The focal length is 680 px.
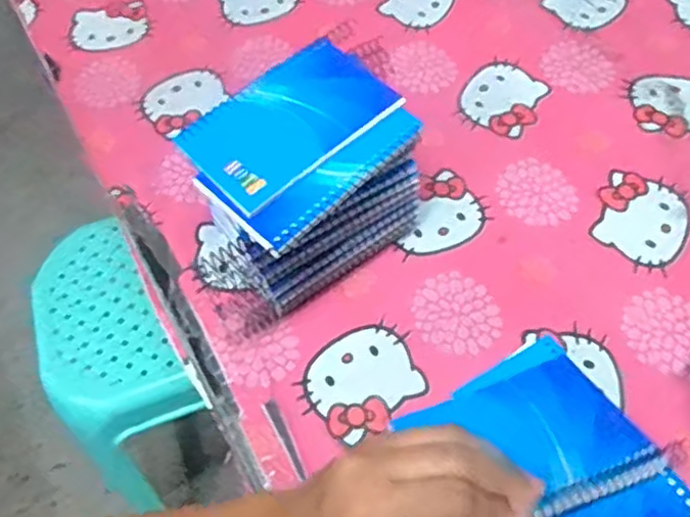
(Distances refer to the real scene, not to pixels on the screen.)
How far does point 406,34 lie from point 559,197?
0.235 metres

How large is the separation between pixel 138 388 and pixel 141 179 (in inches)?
11.85

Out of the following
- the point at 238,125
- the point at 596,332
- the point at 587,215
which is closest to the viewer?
the point at 238,125

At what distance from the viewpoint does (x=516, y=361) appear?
42.5 cm

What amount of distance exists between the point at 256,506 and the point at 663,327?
1.057ft

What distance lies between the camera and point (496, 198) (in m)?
0.560

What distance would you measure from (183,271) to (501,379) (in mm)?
262

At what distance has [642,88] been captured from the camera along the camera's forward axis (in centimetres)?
60.8

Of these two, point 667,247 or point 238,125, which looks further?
point 667,247

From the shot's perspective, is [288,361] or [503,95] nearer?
[288,361]

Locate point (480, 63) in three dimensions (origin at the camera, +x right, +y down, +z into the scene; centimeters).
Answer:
(13.0, -18.6, 63.6)

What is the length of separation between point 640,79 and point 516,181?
0.557 feet

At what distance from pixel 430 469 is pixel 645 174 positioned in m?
0.373

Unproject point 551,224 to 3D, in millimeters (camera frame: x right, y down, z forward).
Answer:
(167, -28, 544)

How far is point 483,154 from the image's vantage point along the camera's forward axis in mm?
583

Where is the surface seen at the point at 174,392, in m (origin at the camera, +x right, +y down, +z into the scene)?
(-0.194, 0.152, 0.799)

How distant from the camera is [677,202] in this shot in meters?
0.546

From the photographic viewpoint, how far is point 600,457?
366 mm

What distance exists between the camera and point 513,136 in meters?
0.592

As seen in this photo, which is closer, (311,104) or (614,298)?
(311,104)

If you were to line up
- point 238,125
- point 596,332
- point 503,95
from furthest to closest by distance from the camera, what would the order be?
point 503,95, point 596,332, point 238,125

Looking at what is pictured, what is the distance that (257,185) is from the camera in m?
0.419

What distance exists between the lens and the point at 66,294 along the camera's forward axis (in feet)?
2.756
